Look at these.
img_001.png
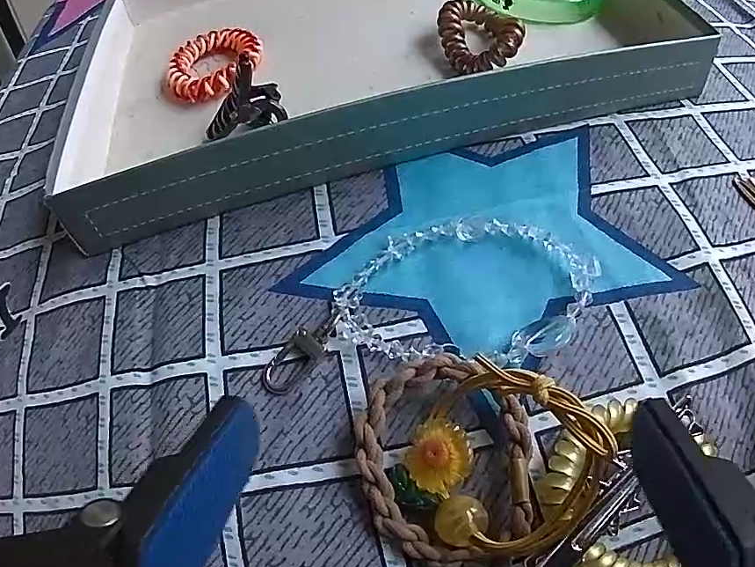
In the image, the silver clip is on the right.
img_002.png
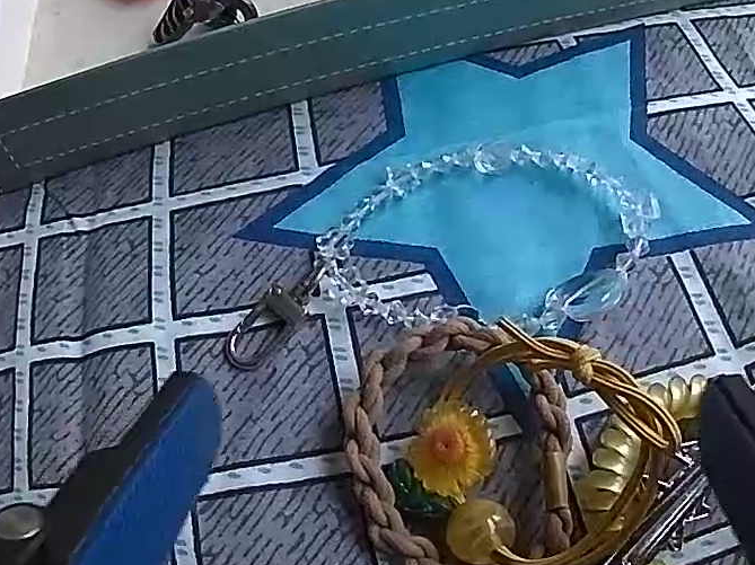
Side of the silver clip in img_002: right.
